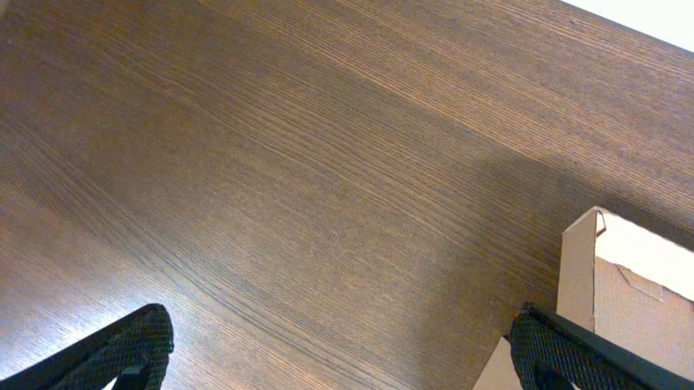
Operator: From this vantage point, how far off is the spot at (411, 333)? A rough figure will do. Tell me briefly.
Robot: Approximately 33 cm.
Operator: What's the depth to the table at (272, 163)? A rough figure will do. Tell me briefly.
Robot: It's roughly 36 cm from the lens.
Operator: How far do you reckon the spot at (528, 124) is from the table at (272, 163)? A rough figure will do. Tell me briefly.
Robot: The distance is about 25 cm.
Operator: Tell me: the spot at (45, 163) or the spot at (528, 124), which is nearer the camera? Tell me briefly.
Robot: The spot at (528, 124), it seems.
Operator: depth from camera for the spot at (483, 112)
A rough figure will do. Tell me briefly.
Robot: 34 cm.
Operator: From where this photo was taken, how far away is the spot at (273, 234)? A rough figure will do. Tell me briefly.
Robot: Around 36 cm.
